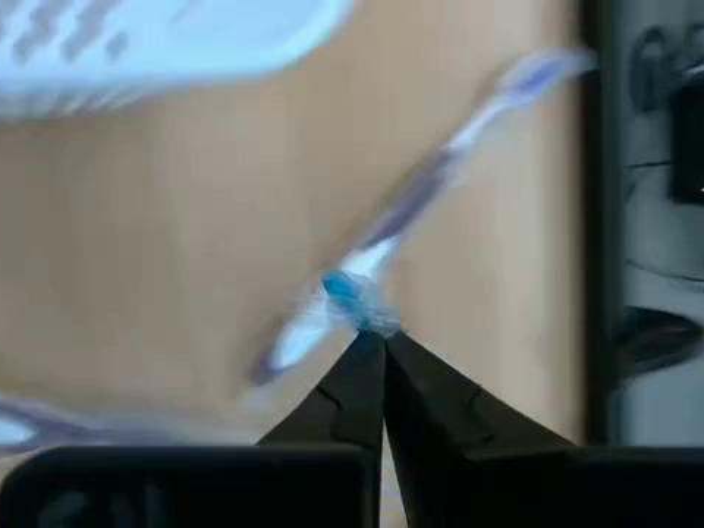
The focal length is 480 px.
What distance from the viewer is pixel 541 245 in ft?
0.755

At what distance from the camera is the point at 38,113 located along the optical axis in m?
0.117

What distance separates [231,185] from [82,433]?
0.275 feet

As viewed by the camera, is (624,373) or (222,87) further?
(624,373)

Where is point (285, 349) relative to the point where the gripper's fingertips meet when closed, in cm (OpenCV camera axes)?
(-2.9, 1.0, 5.3)

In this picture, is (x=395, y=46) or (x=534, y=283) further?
(x=534, y=283)

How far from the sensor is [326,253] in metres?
0.168

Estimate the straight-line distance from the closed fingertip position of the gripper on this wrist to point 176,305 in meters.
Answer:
0.067

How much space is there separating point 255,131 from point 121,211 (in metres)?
0.048

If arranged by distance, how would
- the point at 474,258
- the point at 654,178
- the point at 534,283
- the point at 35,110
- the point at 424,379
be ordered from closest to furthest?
1. the point at 424,379
2. the point at 35,110
3. the point at 474,258
4. the point at 534,283
5. the point at 654,178

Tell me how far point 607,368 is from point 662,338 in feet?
0.131

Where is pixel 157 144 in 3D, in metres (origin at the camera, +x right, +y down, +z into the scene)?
(-0.056, -0.034, 0.134)

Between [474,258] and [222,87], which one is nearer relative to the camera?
[222,87]

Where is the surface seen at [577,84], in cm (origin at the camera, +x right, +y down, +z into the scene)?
(10.6, -8.5, 22.8)

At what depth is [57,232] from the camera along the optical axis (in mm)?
122

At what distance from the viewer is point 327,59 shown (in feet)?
0.528

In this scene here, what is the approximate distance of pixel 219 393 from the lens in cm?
15.1

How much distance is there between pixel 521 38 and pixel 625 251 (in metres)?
0.118

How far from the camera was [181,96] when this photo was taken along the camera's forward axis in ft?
0.447

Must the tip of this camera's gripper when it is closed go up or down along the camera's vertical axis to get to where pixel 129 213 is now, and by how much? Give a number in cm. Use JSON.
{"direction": "up", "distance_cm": 3.3}

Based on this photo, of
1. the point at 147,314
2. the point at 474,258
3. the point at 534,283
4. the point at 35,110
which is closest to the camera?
the point at 35,110

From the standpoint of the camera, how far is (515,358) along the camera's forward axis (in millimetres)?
229

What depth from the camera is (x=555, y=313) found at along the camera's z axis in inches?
9.49

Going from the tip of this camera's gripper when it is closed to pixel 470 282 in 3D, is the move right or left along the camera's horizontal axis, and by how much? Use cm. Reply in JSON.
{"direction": "right", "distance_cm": 4.5}

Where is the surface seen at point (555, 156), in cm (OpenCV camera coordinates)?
(9.6, -5.1, 22.9)

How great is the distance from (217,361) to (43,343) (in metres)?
0.049

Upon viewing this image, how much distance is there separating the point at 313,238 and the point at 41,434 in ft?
0.323
